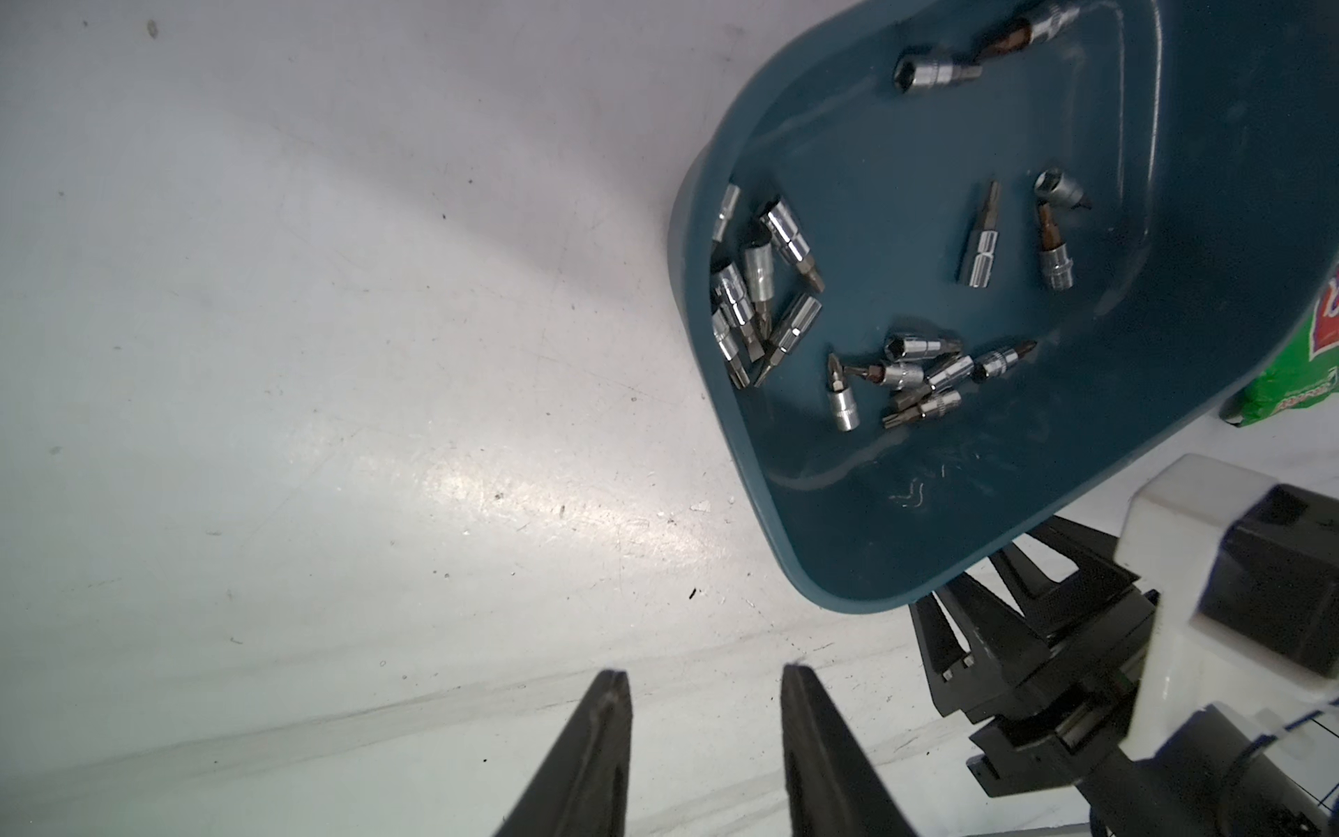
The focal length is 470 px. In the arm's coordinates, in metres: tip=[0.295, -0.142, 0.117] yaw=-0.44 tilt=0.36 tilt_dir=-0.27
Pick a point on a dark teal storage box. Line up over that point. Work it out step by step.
Dark teal storage box: at (1178, 100)
Going straight down, the gripper lands at: (588, 451)
Offset right in the image ≈ 0.247 m
Offset up in the image ≈ 0.119 m
Image right, in the arm's axes = (cos(yaw), sin(yaw)) = (cos(-0.44), sin(-0.44)) = (0.905, -0.426)
Image up, in the arm's axes = (-sin(yaw), cos(yaw)) = (0.426, 0.905)
Move = offset right * image right + offset up * image up = 0.247 * (0.905, -0.426) + 0.119 * (0.426, 0.905) = (0.274, 0.002) m
New position = tip + move = (0.295, -0.142) + (0.274, 0.002) = (0.569, -0.140) m
Distance to move = sqrt(0.274^2 + 0.002^2) = 0.274 m
Lined up before the move (within 0.02 m)? 0.274 >= 0.02, so no
